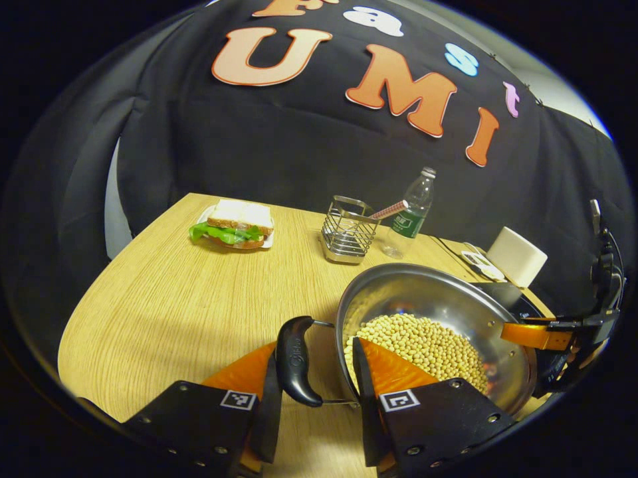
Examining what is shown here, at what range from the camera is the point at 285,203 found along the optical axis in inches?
26.38

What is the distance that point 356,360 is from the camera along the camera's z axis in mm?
110

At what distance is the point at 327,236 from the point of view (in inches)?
16.35

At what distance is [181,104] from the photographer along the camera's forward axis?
16.09 inches

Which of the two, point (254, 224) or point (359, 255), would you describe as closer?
point (254, 224)

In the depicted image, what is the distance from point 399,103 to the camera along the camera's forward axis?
51.1 centimetres

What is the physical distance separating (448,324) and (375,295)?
15.3 cm

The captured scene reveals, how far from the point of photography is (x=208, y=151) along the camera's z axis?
1.748 feet

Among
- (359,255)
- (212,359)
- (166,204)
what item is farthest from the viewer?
(166,204)

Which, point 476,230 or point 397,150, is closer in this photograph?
point 397,150

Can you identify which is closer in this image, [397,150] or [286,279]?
[286,279]

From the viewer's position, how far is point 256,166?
588mm

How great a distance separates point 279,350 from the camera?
0.110m

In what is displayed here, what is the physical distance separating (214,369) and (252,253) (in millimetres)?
228

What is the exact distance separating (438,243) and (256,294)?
64.2 cm

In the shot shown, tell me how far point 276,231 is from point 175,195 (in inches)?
17.87

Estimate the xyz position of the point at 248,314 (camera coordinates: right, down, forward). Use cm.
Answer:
(-8.1, 9.8, 22.1)

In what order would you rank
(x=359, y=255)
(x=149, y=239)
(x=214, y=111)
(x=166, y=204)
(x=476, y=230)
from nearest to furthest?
(x=149, y=239) → (x=359, y=255) → (x=214, y=111) → (x=166, y=204) → (x=476, y=230)

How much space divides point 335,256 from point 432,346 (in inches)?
9.45

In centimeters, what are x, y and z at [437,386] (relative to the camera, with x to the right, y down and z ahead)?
(5.5, 7.6, 6.3)

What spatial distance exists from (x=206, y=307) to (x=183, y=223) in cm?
23.7

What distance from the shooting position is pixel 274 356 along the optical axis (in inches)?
4.36

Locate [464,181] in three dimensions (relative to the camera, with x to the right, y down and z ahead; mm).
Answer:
(591, -269, 685)
